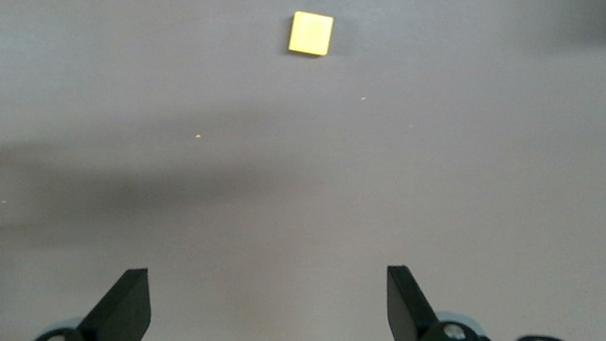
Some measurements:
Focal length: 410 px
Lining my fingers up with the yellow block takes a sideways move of 1.4 inches to the right.
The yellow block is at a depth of 20.6 inches.
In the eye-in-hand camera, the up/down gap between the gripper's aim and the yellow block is 5.7 inches up.
